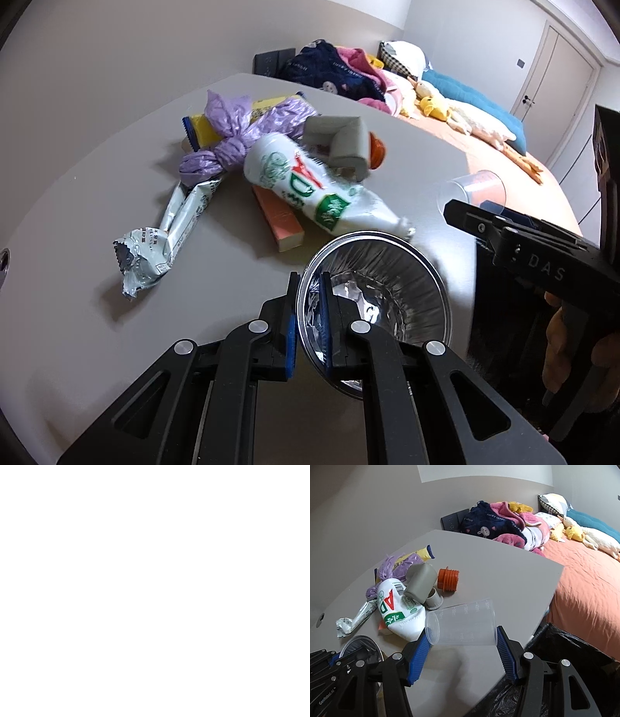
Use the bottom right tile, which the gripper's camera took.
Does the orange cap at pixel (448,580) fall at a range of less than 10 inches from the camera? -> Yes
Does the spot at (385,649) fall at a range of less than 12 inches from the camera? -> Yes
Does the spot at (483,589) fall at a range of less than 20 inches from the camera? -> Yes
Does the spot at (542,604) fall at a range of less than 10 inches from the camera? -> Yes
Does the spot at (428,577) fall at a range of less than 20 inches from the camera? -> Yes
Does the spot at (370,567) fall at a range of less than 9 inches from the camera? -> No
